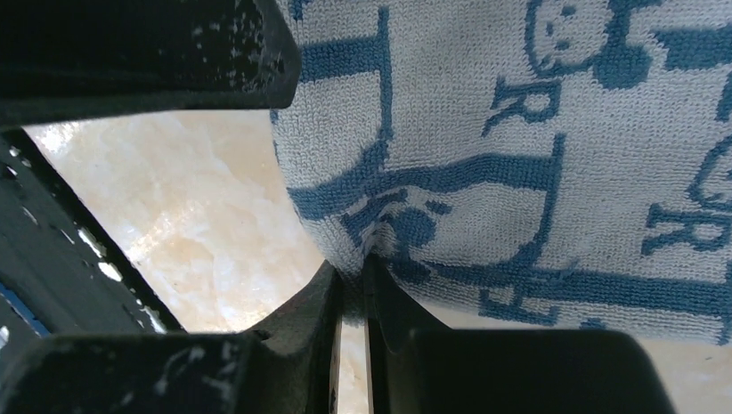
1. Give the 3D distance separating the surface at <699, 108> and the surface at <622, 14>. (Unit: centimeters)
3.2 centimeters
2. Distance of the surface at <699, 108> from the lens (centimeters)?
10.0 centimeters
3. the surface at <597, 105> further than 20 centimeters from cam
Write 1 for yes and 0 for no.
0
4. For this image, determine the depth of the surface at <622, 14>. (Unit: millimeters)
98 millimeters
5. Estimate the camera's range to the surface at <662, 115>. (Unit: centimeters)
10.2 centimeters
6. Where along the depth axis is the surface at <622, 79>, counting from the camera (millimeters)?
102 millimeters
